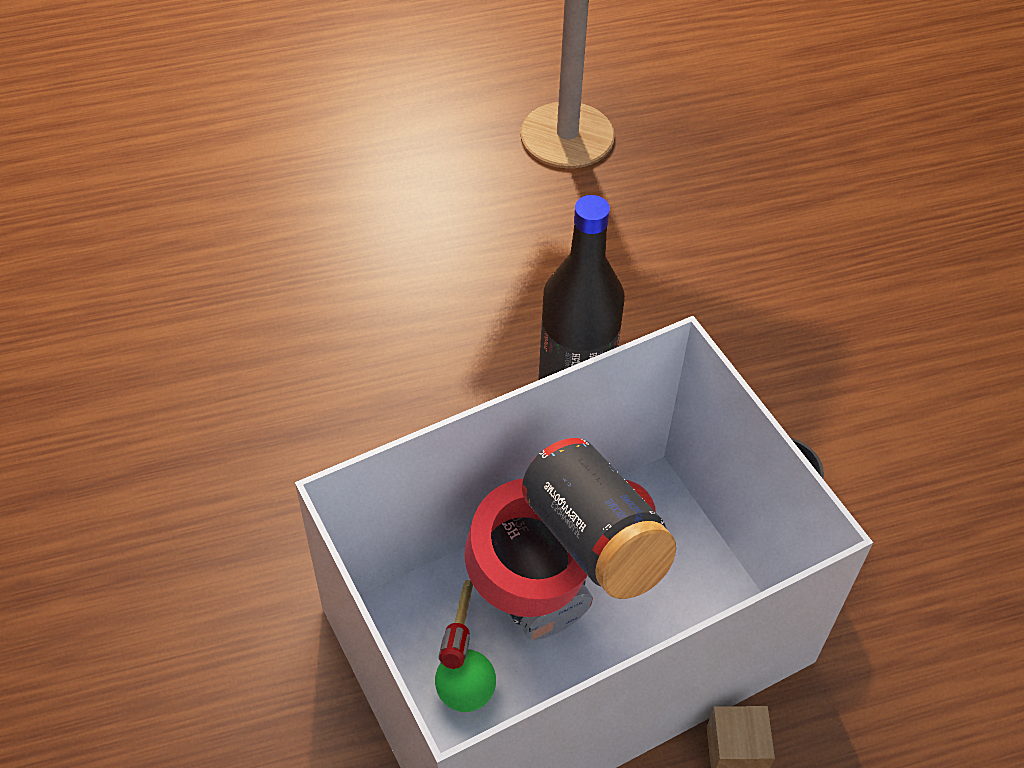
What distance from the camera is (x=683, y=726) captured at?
1.134 metres

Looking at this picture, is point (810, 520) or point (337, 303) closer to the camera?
point (810, 520)

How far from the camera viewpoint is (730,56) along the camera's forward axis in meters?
1.702

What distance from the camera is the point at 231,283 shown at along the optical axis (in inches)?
57.13

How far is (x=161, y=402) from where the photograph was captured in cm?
135.1

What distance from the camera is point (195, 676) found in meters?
1.170

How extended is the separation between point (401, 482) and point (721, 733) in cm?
34.6

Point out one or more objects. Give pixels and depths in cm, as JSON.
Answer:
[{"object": "bottle", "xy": [582, 296], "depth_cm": 116.8}, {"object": "block", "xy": [740, 737], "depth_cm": 109.6}]

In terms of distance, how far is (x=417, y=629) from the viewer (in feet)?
3.931

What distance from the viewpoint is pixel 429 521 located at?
118.0 centimetres

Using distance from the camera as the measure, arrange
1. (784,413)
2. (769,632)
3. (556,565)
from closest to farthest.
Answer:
1. (769,632)
2. (556,565)
3. (784,413)

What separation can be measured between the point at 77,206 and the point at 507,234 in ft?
1.663

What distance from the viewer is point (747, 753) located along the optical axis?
1.088 metres

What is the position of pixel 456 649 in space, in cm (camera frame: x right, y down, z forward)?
(-4.7, 22.7, 110.5)

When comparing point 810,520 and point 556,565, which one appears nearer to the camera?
point 810,520

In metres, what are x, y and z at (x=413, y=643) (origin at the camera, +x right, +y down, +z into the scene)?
(-0.091, 0.239, 1.190)

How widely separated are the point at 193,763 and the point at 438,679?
0.224 metres

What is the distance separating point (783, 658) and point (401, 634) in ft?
1.135
